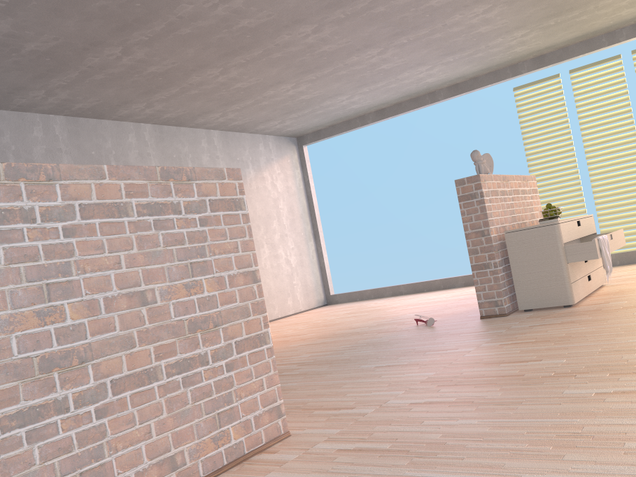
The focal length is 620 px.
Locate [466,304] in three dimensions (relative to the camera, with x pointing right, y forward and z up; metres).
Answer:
(1.38, 5.71, -0.61)

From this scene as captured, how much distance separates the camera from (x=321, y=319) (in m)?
6.96

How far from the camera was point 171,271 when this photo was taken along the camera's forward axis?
2.07m

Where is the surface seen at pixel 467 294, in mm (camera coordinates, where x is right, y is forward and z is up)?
(1621, 6702, -605)

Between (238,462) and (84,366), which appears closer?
(84,366)

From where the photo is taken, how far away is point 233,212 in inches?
92.8

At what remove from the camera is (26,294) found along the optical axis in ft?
5.47

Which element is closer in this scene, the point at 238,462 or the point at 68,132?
the point at 238,462

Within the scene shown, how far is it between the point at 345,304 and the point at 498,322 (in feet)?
14.1

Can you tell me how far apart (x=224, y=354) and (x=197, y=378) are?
147 mm

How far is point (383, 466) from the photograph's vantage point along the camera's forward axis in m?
1.85

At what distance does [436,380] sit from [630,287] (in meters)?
2.72

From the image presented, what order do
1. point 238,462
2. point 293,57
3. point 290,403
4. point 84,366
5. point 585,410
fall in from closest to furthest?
1. point 84,366
2. point 585,410
3. point 238,462
4. point 290,403
5. point 293,57

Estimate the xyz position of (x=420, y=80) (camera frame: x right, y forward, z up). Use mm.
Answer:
(1177, 7092, 1811)

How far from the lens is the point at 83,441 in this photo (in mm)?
1720

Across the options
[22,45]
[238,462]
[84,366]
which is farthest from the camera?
[22,45]

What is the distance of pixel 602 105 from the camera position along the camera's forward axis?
262 inches

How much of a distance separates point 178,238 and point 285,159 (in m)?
6.72

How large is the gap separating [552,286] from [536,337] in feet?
3.45

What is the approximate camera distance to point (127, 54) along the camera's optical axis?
4.80 metres

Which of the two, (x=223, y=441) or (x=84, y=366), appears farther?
(x=223, y=441)

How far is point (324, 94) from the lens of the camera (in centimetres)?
694

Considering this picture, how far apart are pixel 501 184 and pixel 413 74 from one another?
2417mm
